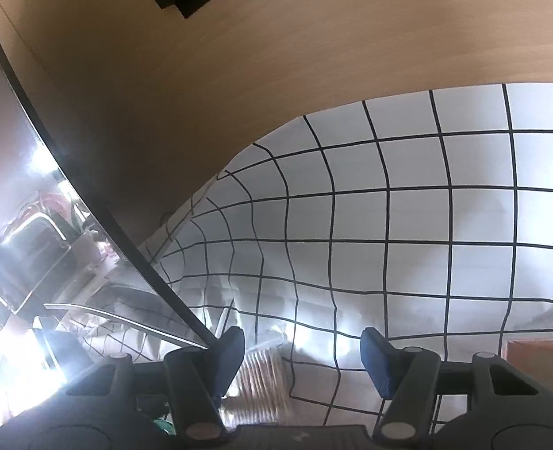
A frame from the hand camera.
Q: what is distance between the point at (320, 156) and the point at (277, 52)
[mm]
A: 87mm.
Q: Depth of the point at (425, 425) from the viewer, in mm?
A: 51mm.
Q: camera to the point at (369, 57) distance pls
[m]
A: 0.175m.
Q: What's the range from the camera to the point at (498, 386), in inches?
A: 2.4in.
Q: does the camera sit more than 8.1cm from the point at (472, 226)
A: Yes.
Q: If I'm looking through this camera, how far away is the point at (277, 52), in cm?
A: 19.9cm.
